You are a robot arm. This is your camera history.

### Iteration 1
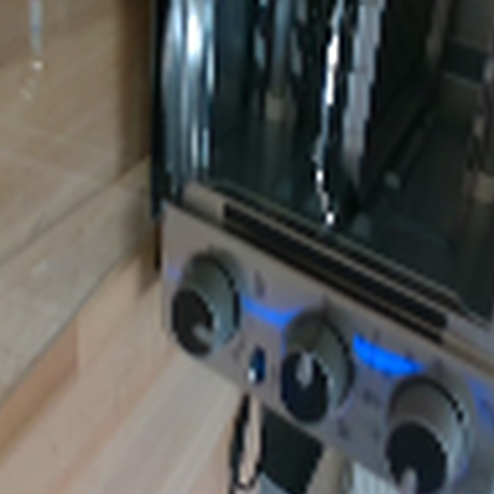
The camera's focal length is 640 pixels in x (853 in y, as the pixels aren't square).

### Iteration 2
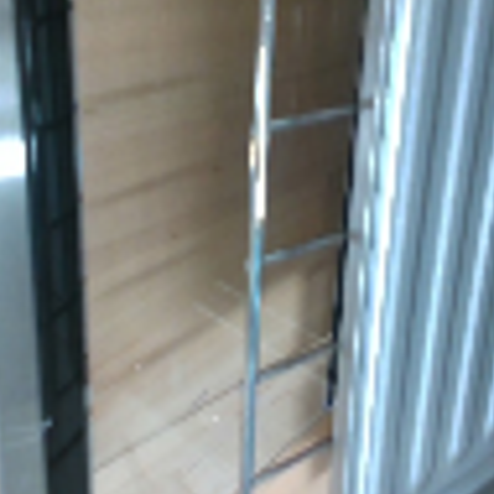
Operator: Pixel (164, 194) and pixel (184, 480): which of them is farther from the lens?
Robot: pixel (184, 480)
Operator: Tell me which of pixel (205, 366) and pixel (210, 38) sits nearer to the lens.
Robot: pixel (210, 38)
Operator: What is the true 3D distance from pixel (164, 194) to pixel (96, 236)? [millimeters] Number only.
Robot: 28
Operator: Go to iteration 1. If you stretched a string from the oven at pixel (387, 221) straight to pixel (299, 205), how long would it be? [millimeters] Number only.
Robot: 48
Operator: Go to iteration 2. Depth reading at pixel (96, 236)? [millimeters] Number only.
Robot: 210

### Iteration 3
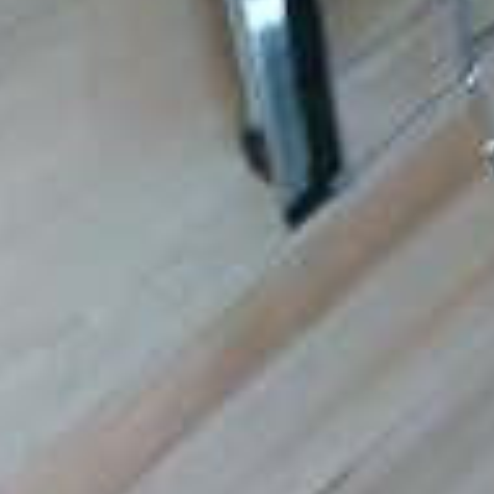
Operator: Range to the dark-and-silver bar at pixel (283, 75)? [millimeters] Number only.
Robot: 223
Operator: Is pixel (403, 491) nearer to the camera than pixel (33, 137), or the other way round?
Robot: pixel (33, 137)
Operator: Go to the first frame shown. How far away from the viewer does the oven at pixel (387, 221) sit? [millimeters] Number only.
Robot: 349

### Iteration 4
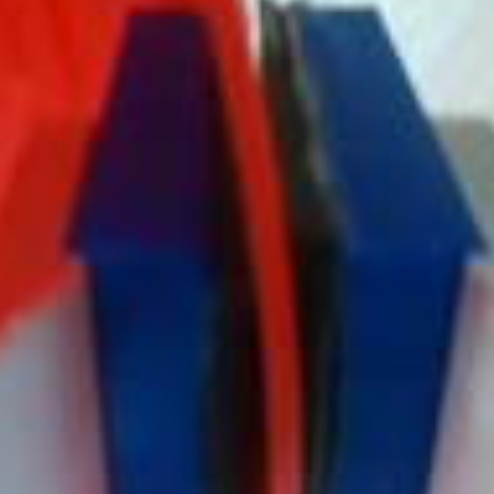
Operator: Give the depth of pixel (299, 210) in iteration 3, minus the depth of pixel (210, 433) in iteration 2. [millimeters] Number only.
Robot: -37
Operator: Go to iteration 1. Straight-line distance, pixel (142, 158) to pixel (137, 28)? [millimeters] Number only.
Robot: 54
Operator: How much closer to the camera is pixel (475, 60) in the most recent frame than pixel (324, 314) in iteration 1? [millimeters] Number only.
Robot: 141
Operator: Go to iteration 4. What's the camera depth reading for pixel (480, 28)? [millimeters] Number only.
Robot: 187
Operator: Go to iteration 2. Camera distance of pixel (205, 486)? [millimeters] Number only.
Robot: 283
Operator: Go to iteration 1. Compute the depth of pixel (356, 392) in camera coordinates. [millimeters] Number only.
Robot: 331
